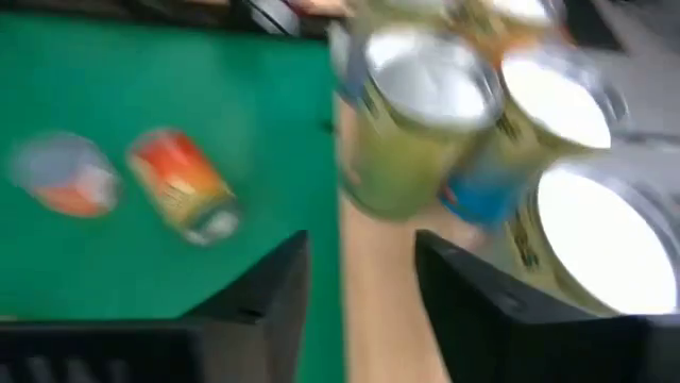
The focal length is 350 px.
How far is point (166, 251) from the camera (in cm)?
35.2
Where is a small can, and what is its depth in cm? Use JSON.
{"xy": [187, 189], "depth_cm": 31.7}
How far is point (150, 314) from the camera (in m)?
0.32
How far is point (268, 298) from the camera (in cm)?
6.5
